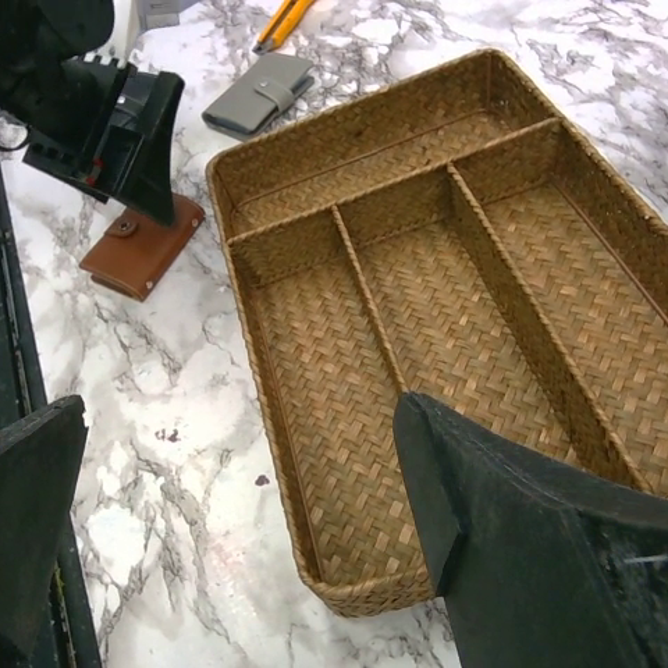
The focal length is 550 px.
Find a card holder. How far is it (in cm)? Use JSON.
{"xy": [266, 91], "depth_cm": 55.0}
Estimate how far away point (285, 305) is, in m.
0.433
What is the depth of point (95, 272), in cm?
48.9
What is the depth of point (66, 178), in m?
0.415
